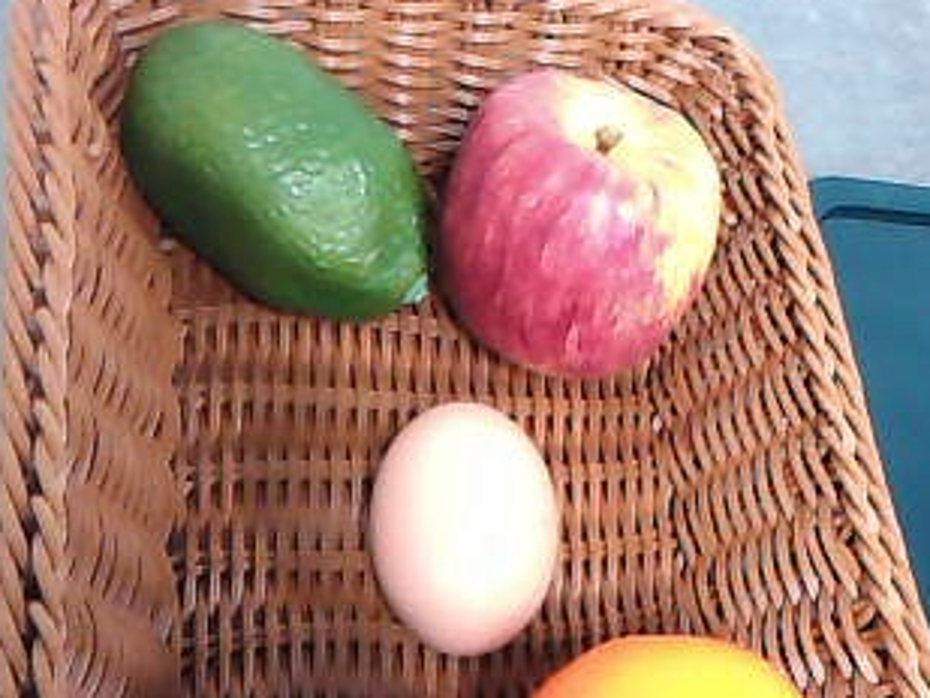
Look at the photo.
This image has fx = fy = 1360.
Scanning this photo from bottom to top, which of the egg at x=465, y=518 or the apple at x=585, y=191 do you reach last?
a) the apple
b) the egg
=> a
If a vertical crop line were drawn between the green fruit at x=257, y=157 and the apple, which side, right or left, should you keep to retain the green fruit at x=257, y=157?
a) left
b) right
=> a
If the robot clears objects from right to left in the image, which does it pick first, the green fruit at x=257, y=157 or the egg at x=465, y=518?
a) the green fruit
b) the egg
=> b
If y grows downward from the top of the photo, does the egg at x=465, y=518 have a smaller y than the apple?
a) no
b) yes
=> a
